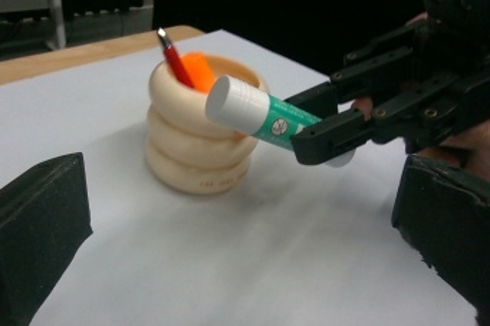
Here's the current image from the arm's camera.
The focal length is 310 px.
Input: If this photo were flipped horizontally, left to right, would the glue stick at (246, 109) be on the left or right side of the red pen at (170, 52)?
Output: left
Input: Is the glue stick at (246, 109)'s center x pixel coordinate less than the red pen at (170, 52)'s?
Output: no
Input: If a level laser beam moves downward across the image from its top, which of the red pen at (170, 52) or the glue stick at (246, 109) does it cross first?
Output: the red pen
